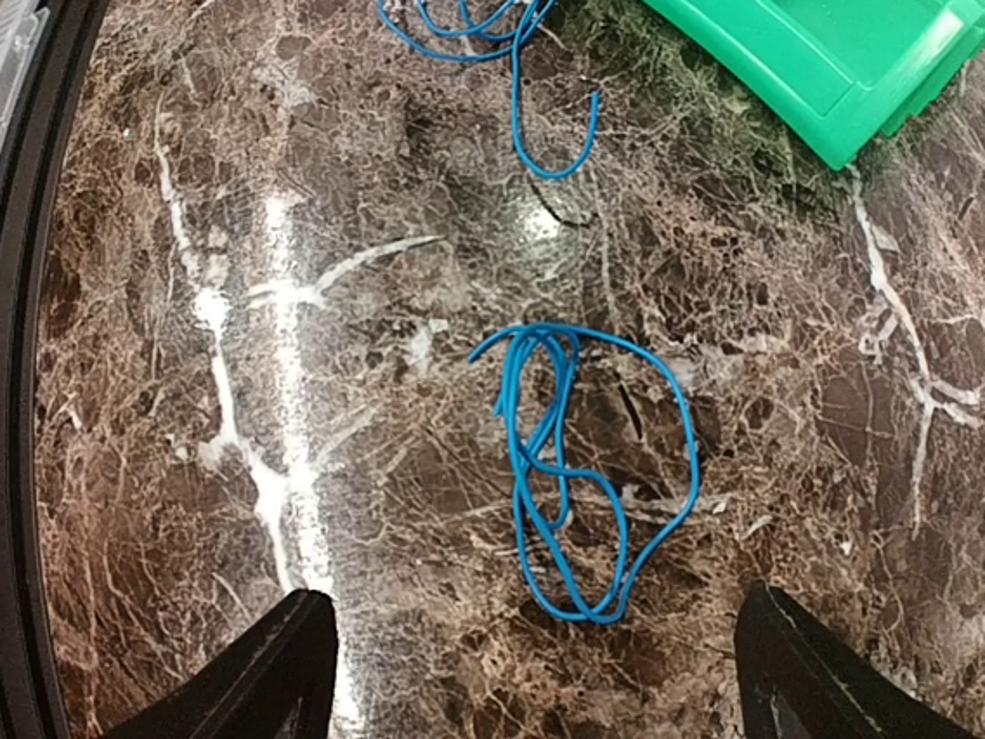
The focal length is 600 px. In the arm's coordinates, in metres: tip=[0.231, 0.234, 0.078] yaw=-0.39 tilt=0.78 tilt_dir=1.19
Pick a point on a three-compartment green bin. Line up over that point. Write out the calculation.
Three-compartment green bin: pixel (845, 11)
Going straight down, the gripper lands at: (538, 590)
Offset right in the image ≈ 0.144 m
Offset up in the image ≈ 0.230 m
Image right, in the arm's axes = (cos(yaw), sin(yaw)) = (cos(-0.39), sin(-0.39)) = (0.925, -0.380)
Image up, in the arm's axes = (-sin(yaw), cos(yaw)) = (0.380, 0.925)
Move = offset right * image right + offset up * image up = 0.144 * (0.925, -0.380) + 0.230 * (0.380, 0.925) = (0.221, 0.158) m
Goal = tip + move = (0.231, 0.234) + (0.221, 0.158) = (0.452, 0.392) m
Length of the move = sqrt(0.221^2 + 0.158^2) = 0.272 m
Lined up before the move (within 0.02 m)? 0.272 >= 0.02, so no
